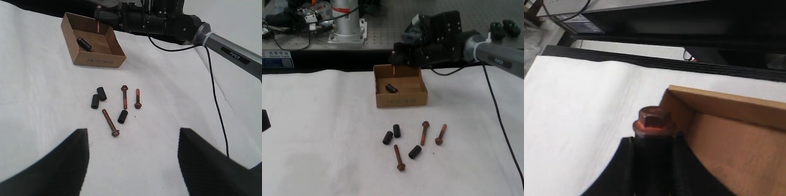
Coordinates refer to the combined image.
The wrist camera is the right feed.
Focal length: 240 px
(1) Compute the depth of the sleeved bolt at <652, 120> in camera coordinates.
A) 53 millimeters
B) 103 millimeters
C) 398 millimeters
D) 203 millimeters
Solution: B)
(2) For this image, is the camera closer to the spot at pixel <660, 182> or not, when compared with the spot at pixel <711, 127>?
A) No
B) Yes
Solution: B)
(3) How far from the camera would you say the spot at pixel <571, 69> is?
A) 1437 millimeters
B) 255 millimeters
C) 808 millimeters
D) 454 millimeters
Solution: D)
(4) Estimate depth: the spot at pixel <673, 139>.
A) 44 millimeters
B) 28 millimeters
C) 106 millimeters
D) 68 millimeters
Solution: C)
